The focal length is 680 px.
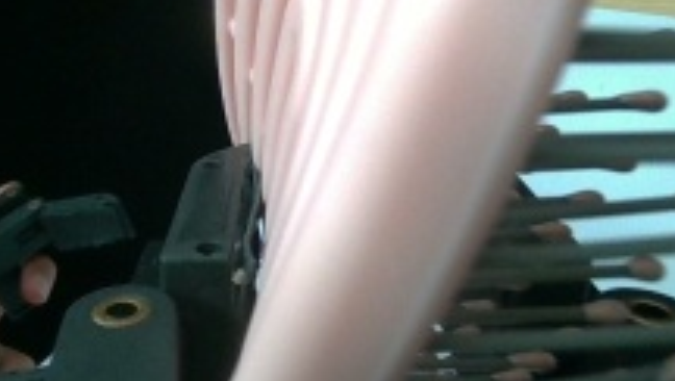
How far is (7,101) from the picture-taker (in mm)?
945

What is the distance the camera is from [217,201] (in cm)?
9.3

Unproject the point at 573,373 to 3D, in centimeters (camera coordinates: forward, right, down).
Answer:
(7.1, 2.3, 1.8)

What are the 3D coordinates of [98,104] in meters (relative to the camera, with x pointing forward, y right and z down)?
(0.995, -0.361, -0.130)

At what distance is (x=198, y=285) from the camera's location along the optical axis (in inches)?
3.09

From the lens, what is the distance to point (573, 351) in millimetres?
70

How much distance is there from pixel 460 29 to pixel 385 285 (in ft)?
0.056

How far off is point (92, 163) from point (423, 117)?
1052mm

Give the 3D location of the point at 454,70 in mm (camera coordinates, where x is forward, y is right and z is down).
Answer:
(40, 7, -7)

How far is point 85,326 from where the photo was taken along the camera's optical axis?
0.228 ft

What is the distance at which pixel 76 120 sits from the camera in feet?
3.246

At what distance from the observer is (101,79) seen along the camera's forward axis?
3.229ft

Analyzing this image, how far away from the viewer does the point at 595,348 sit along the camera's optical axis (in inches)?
2.76

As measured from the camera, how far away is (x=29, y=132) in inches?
38.19
